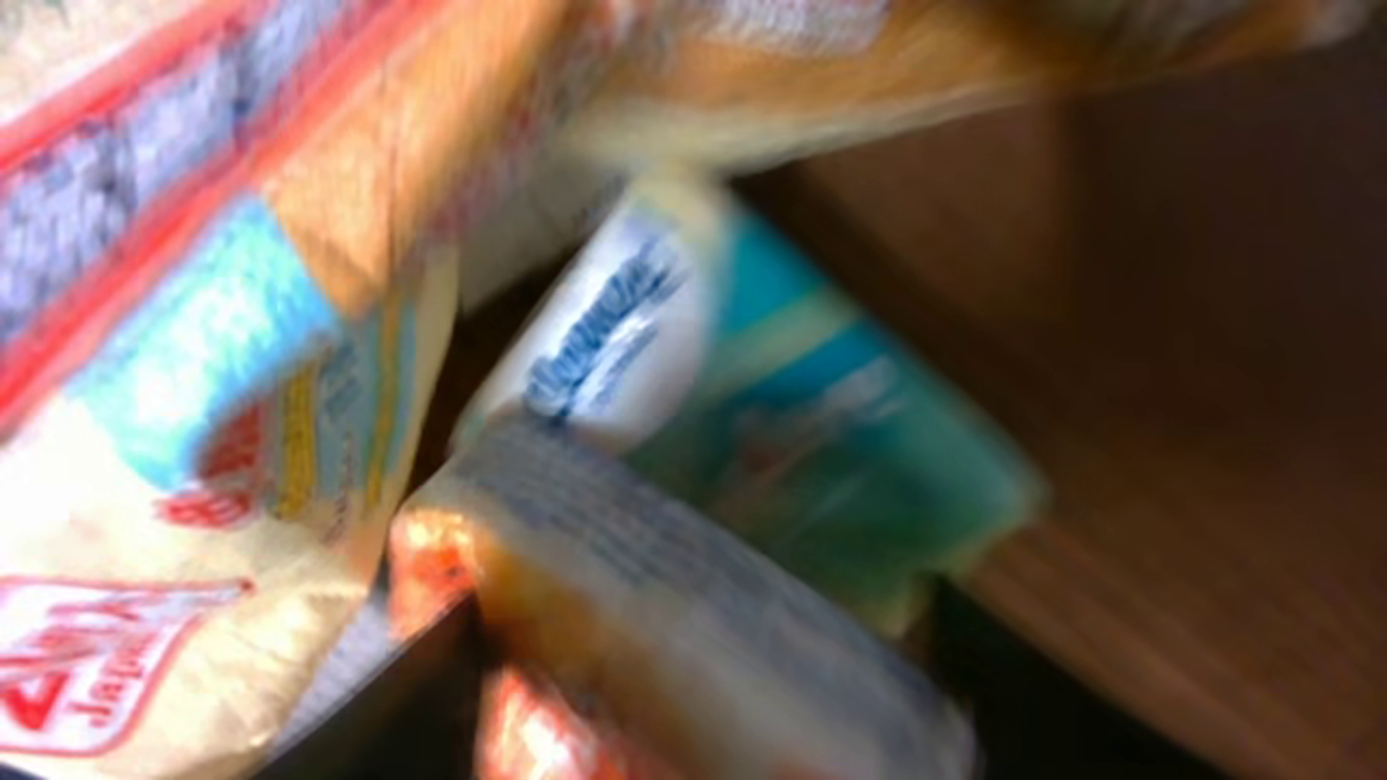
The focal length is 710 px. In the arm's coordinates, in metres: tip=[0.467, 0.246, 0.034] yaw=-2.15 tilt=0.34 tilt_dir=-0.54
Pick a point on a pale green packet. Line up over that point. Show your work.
Pale green packet: pixel (696, 354)
Where the gripper would land: (685, 645)
Offset right in the picture ~ 0.001 m
Offset up in the picture ~ 0.039 m
Picture right, in the arm's axes = (cos(yaw), sin(yaw)) = (cos(-2.15), sin(-2.15)) = (-0.547, -0.837)
Picture up, in the arm's axes = (-sin(yaw), cos(yaw)) = (0.837, -0.547)
Move = offset right * picture right + offset up * picture up = 0.001 * (-0.547, -0.837) + 0.039 * (0.837, -0.547) = (0.032, -0.022) m
Goal = tip + move = (0.467, 0.246) + (0.032, -0.022) = (0.499, 0.224) m
Length of the move = sqrt(0.032**2 + (-0.022)**2) = 0.039 m
Already lined up (within 0.02 m)? 0.039 >= 0.02, so no
